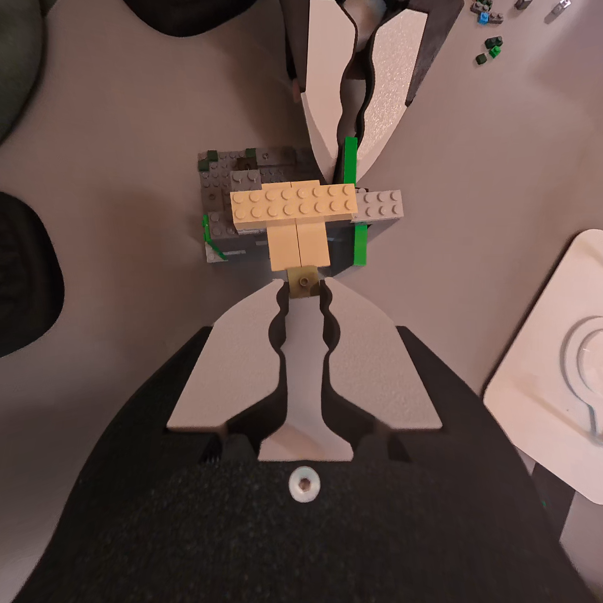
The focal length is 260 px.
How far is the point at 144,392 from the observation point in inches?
2.83

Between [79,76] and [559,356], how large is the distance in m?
0.490

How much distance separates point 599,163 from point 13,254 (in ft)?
1.740

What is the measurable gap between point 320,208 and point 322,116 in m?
0.072

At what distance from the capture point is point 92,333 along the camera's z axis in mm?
210

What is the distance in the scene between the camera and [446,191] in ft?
0.814

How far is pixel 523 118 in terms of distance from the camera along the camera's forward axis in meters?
0.261

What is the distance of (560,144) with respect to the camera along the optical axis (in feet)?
0.862

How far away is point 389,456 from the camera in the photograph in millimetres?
63

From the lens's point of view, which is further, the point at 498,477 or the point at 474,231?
the point at 474,231

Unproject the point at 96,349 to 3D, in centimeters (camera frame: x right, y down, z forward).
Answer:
(-16.2, 3.8, 21.0)

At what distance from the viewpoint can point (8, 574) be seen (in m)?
0.194

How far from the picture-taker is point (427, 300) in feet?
0.787

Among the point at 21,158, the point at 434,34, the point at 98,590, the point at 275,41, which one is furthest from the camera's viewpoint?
the point at 275,41

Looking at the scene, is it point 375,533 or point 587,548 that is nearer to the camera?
point 375,533

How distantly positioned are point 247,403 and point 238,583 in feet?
0.109

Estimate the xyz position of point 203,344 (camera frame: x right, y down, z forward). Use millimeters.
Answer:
(-32, 14, 87)

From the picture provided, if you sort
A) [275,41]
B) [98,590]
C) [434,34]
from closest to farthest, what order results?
[98,590], [434,34], [275,41]

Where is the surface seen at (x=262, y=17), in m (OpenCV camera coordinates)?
(-0.036, -0.260, 0.240)

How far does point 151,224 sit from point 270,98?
0.154 meters

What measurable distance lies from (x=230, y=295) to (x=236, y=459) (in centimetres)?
17.7

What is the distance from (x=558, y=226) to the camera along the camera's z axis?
25.7 centimetres

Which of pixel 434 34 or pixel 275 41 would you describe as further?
pixel 275 41
